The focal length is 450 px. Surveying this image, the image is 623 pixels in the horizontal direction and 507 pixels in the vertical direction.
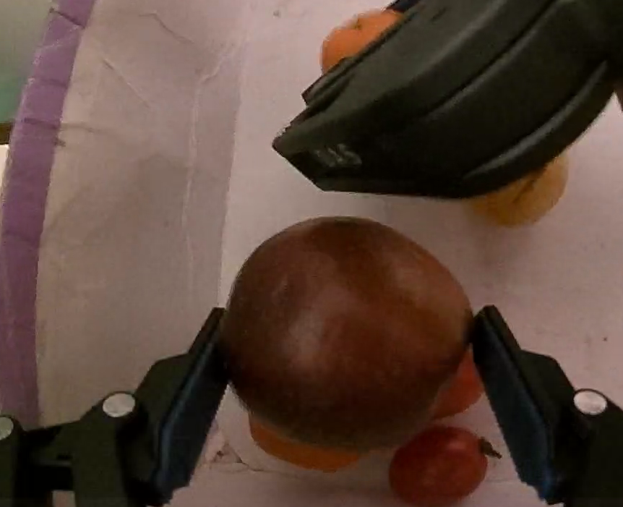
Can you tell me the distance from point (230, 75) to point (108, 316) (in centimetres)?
13.3

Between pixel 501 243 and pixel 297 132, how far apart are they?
123 mm

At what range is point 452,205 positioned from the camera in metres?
0.182

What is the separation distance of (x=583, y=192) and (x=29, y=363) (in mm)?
212

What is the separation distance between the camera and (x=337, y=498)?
0.159m

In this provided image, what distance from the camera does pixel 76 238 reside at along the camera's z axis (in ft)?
0.383

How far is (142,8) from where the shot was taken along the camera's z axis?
0.451 feet

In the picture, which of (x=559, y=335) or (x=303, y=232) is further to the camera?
(x=559, y=335)

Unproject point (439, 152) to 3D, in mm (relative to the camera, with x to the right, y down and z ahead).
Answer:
(18, -14, 59)

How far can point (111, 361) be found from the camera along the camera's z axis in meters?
0.128

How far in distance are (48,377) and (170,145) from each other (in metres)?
0.100

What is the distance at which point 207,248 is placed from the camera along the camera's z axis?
192 millimetres

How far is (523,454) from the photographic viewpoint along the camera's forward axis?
0.073 meters

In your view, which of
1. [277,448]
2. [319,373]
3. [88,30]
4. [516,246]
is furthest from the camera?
[516,246]

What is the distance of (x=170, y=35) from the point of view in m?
0.157

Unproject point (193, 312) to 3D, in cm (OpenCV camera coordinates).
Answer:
(-4.9, 2.5, 18.0)

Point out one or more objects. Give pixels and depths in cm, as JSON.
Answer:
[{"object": "large dark red fruit", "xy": [344, 330], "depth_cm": 8.6}]

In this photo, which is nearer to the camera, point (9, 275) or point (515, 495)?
point (9, 275)
